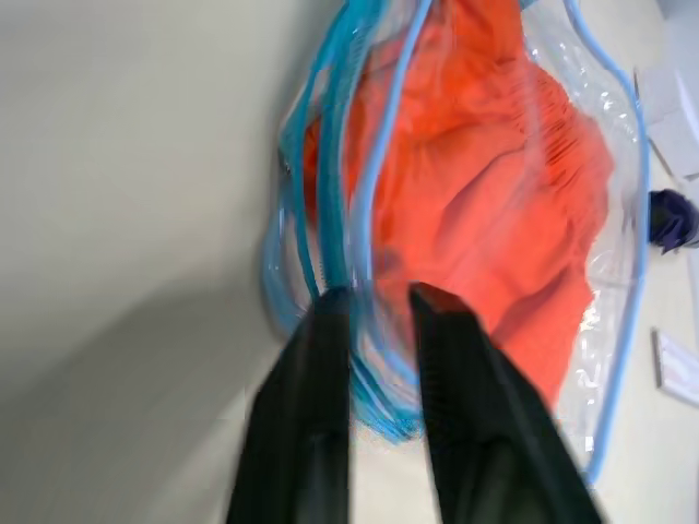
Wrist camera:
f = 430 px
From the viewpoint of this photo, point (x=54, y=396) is 8.8 centimetres away.
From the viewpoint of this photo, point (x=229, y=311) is 11.7 centimetres away.
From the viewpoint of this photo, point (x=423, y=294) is 8.8 centimetres away.
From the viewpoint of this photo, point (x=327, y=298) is 8.8 centimetres away.
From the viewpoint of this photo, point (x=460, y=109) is 15.7 centimetres away.
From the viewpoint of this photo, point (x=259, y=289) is 12.4 centimetres away.
